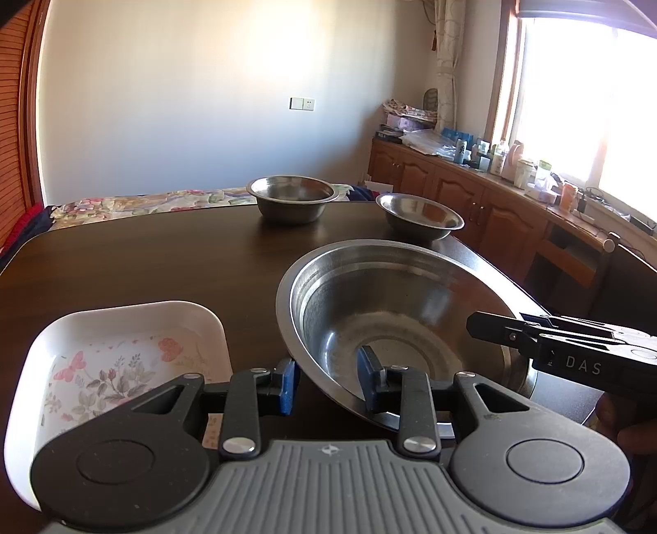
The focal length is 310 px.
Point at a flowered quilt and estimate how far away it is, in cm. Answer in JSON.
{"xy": [87, 210], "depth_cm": 93.3}
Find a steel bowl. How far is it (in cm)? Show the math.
Pixel: (279, 203)
Endpoints: (256, 198), (329, 201)
Size in pixels = √((329 - 256)² + (201 - 198)²) = 73 px
Real size ≈ 9.4 cm
Distance from the camera = focal length × real size / size in pixels = 310 × 9.4 / 73 = 39.9 cm
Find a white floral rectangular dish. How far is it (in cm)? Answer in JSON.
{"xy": [90, 362], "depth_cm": 15.9}
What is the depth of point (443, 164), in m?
1.52
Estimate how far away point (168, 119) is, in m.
1.54
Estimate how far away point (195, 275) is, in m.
0.28
